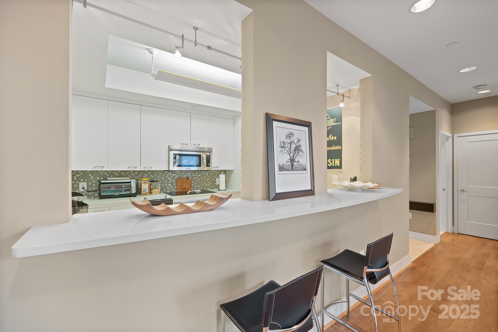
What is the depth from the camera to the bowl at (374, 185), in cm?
221.2
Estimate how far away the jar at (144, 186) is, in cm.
341.5
